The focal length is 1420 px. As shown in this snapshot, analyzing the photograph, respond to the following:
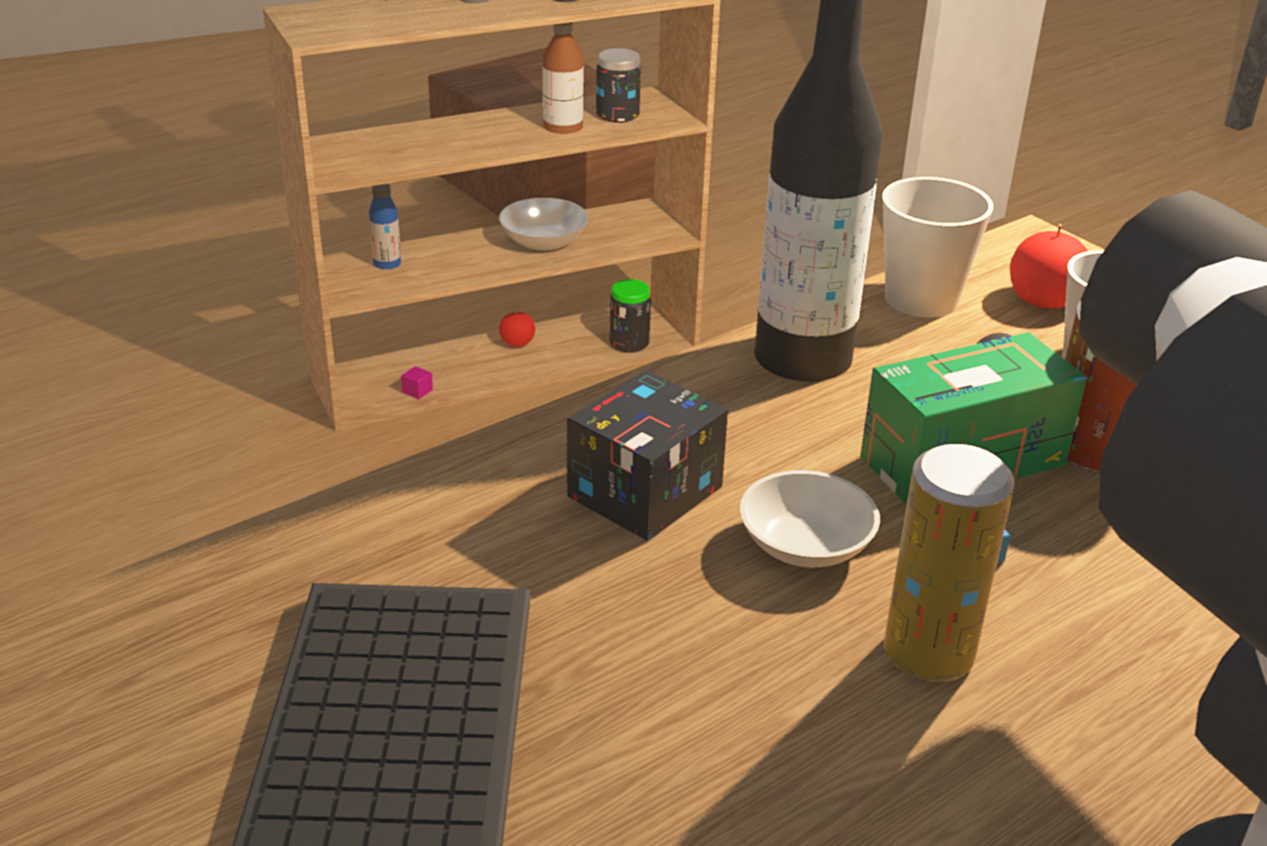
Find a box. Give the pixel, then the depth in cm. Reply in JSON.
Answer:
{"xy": [645, 454], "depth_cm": 87.6}

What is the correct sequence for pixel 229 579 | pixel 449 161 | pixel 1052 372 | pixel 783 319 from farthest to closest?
pixel 449 161 → pixel 783 319 → pixel 1052 372 → pixel 229 579

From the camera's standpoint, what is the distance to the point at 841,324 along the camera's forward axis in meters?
1.046

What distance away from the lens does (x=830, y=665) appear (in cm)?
82.0

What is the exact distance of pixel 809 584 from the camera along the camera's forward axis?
0.877 metres

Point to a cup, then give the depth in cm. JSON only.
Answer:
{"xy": [929, 248], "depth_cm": 110.5}

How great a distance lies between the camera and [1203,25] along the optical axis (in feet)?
13.511

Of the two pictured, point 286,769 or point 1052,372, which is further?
point 1052,372

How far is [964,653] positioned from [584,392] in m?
0.367

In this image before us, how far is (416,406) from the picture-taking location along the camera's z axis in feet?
7.830

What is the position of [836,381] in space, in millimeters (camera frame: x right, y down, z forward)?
(153, -31, 1068)

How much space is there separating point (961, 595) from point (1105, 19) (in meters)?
3.794

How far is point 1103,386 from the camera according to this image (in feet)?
3.087

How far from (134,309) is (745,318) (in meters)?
1.140

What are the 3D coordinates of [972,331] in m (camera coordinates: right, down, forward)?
(0.270, -0.073, 1.134)

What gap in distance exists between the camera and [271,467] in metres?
2.255

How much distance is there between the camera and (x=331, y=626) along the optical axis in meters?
0.811

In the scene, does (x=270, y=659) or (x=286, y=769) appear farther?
(x=270, y=659)

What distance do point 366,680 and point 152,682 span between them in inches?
4.84
